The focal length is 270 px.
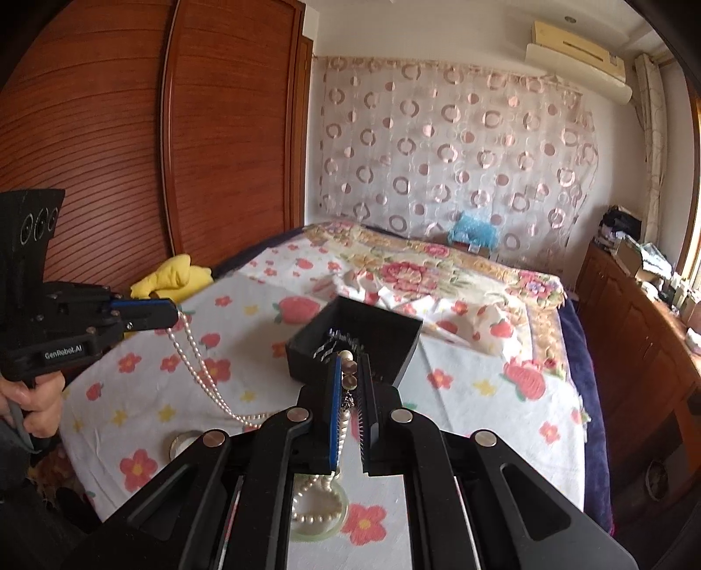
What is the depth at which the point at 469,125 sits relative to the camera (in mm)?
1530

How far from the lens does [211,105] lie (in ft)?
2.403

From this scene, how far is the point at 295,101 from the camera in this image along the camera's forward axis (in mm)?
1123

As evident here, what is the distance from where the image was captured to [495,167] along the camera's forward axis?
1.610 metres

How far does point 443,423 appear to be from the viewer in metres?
0.273

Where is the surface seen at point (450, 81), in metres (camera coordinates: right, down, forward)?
(0.743, -1.570, 1.409)

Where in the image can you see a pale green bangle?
(337, 528)

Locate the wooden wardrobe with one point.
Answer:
(175, 132)

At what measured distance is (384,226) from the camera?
7.240ft

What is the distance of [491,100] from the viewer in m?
1.354

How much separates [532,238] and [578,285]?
0.559 meters

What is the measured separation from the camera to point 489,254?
1749 millimetres

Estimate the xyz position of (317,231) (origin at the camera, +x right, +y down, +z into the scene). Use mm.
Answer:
(-167, -343, 1407)

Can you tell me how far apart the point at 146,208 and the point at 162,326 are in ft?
2.799

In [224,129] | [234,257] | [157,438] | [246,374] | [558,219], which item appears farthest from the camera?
[558,219]

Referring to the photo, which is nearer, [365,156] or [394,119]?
[394,119]

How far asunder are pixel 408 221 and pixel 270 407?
2.040 m

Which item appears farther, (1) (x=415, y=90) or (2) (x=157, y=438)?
(1) (x=415, y=90)

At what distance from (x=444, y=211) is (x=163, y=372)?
207.3 centimetres
